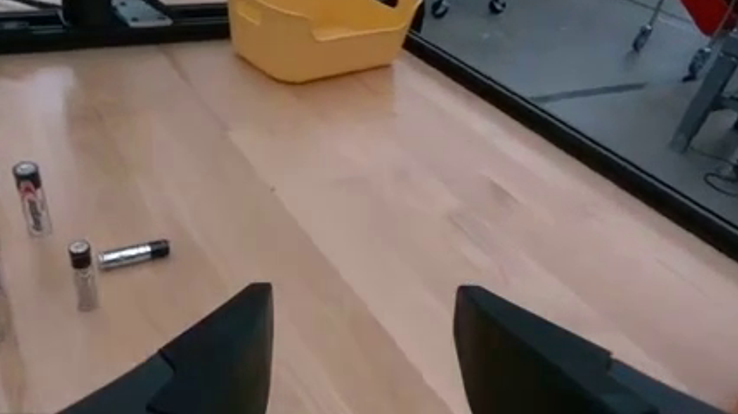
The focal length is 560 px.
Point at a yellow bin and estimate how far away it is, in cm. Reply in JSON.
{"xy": [356, 18], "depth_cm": 70.5}
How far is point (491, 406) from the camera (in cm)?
8.9
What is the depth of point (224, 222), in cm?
39.1
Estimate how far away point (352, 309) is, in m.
0.341
